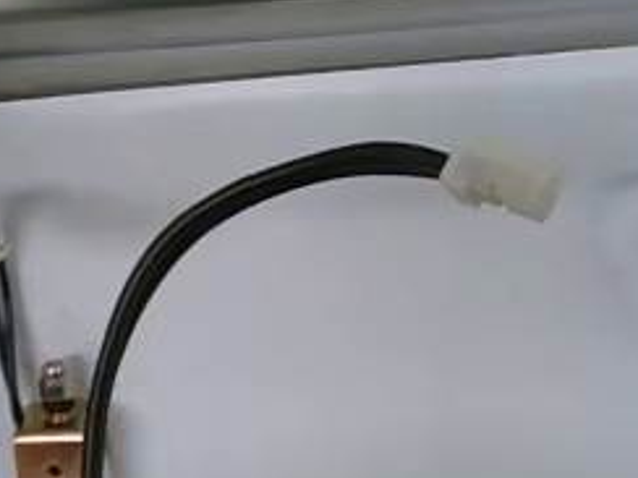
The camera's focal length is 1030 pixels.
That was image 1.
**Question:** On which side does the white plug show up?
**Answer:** right

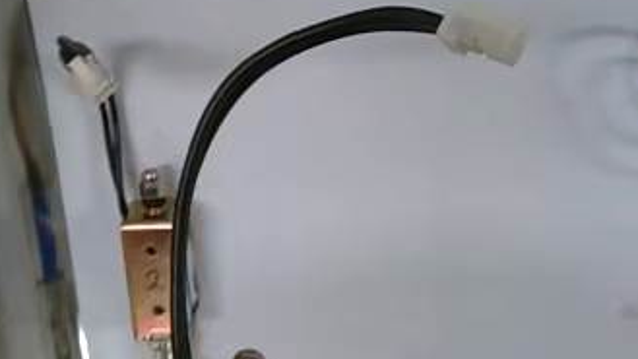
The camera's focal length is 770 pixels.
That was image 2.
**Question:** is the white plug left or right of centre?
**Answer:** right

